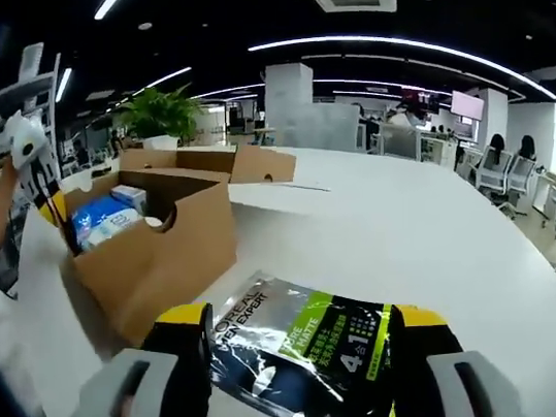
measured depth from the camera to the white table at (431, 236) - 0.8 feet
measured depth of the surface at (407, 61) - 10.8 feet
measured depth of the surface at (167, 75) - 13.1 feet
